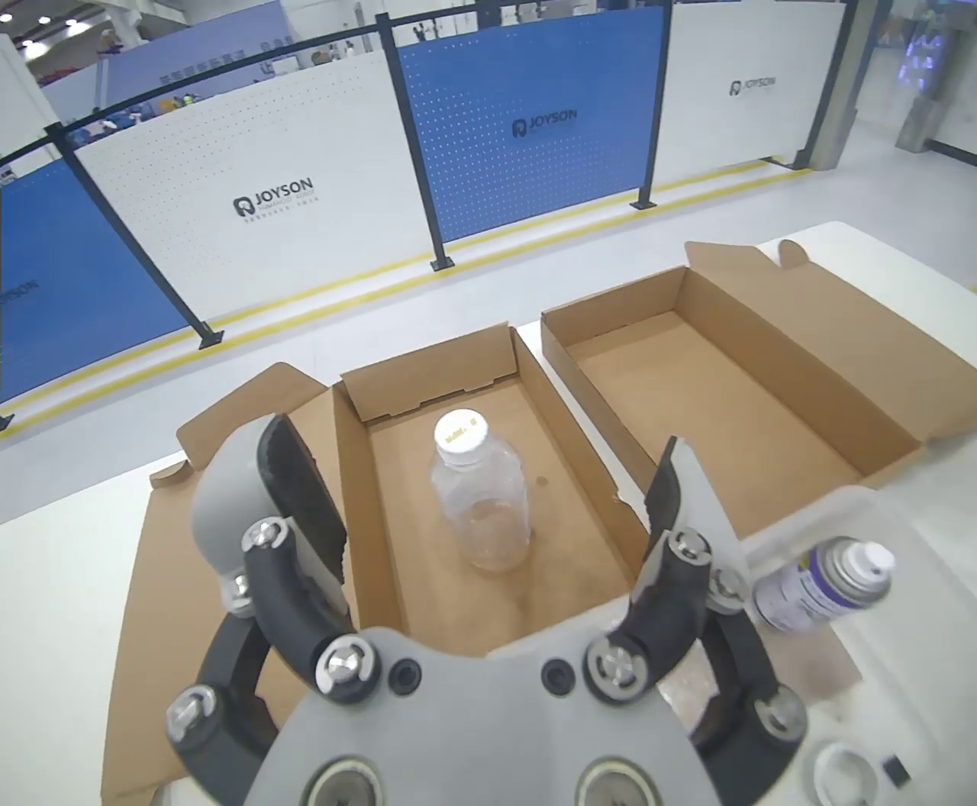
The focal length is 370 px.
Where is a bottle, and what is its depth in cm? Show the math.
Pixel: (476, 471)
Edges: (441, 505), (523, 474)
Size in pixels = sqrt((523 - 441)^2 + (505 - 474)^2) = 88 px
Physical size ≈ 5.6 cm
Distance from the camera = focal length * physical size / size in pixels = 370 * 5.6 / 88 = 23.5 cm
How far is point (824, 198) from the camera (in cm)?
220.1
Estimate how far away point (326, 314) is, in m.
2.136
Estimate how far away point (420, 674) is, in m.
0.060
